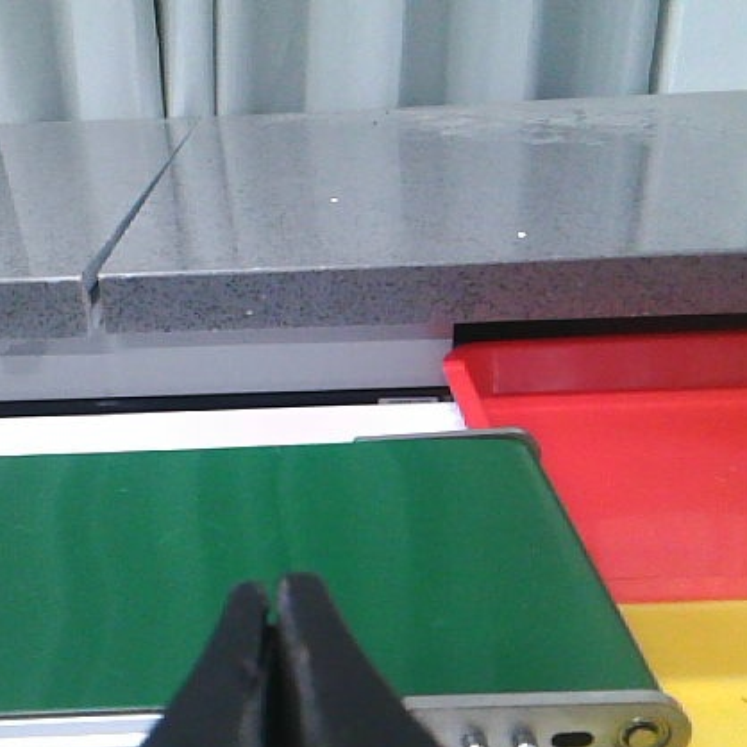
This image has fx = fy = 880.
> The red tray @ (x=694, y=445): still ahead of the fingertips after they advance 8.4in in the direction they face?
Yes.
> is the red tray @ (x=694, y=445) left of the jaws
No.
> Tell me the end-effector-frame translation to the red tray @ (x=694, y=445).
Right: 9.2in, down: 4.9in, forward: 14.3in.
